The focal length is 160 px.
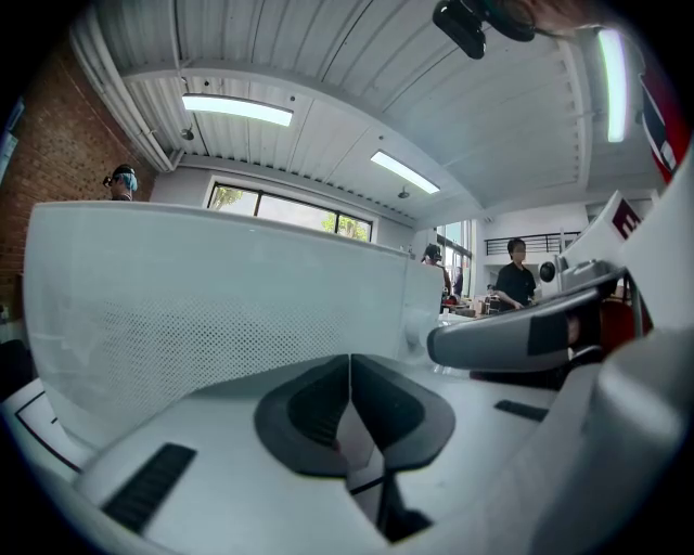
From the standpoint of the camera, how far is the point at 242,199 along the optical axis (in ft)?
8.19

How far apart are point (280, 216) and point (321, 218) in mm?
826

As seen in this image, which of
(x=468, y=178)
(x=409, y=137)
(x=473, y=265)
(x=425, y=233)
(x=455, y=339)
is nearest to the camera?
(x=455, y=339)

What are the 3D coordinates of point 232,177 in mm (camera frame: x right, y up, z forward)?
(-1959, 1701, 2191)

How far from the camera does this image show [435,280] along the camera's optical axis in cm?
18.2

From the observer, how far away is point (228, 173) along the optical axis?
215.0cm

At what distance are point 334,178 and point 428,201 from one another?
6.520 ft

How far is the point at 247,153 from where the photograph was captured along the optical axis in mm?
1973

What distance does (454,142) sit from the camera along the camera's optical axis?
4.737 ft

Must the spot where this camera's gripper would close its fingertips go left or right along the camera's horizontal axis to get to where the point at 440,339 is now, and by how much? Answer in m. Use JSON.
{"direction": "right", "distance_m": 0.044}

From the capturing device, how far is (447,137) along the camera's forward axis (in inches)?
55.32

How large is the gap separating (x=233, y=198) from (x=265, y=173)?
72.7 cm

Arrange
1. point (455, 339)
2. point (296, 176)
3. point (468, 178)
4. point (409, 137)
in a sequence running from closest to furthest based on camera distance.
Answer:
point (455, 339) → point (409, 137) → point (468, 178) → point (296, 176)

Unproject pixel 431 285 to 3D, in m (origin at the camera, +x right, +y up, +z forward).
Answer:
(0.097, -0.010, 0.179)

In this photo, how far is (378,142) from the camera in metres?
1.77

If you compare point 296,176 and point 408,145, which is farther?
point 296,176

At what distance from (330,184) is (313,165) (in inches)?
23.66

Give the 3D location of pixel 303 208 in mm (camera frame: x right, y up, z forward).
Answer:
(-892, 1364, 3064)

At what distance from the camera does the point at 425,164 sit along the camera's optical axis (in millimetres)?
2017

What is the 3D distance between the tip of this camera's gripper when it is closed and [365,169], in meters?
2.92

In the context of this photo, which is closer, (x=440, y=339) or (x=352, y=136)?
(x=440, y=339)

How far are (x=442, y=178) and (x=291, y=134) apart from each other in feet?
7.85

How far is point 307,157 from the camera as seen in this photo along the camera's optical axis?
2.16 metres

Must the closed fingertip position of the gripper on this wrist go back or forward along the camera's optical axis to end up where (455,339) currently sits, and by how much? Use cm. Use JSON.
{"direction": "back", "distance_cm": 3.4}

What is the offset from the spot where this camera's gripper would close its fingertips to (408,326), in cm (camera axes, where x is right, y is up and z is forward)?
(5.3, 0.3, 4.5)

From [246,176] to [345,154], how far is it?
1.72 metres

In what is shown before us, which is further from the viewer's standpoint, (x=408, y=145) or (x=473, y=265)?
(x=473, y=265)
